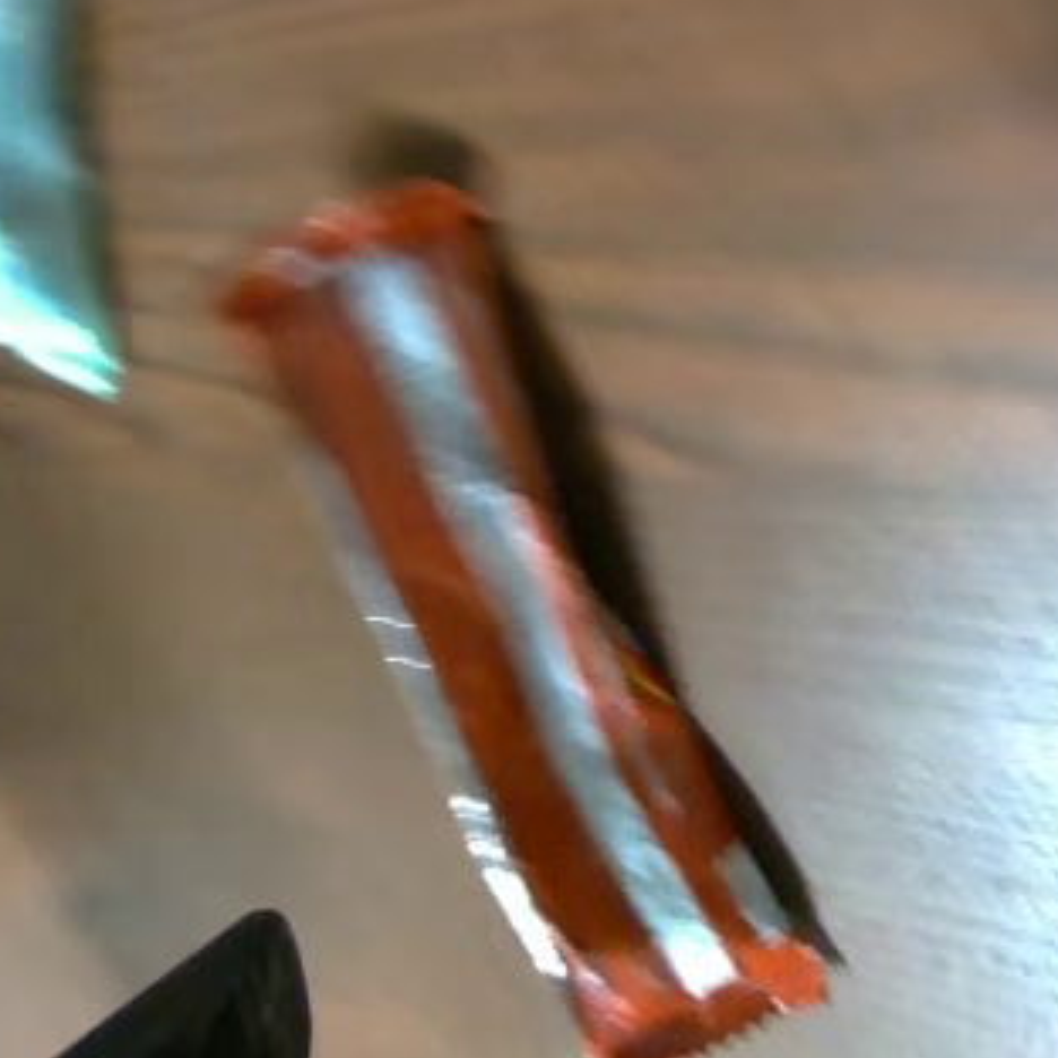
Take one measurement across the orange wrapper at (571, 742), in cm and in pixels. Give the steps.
Actual span: about 17.0 cm
Edge pixels: (325, 214), (711, 1041)
Apparent span = sqrt((711 - 325)^2 + (1041 - 214)^2) = 913 px
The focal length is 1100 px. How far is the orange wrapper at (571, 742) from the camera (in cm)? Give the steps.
Distance from the camera = focal length * actual span / apparent span = 1100 * 17.0 / 913 = 20.5 cm
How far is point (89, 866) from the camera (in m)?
0.439
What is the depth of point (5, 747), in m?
0.446
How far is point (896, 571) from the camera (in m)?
0.176
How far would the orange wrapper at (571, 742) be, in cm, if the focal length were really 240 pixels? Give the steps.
Distance from the camera = focal length * actual span / apparent span = 240 * 17.0 / 913 = 4.5 cm
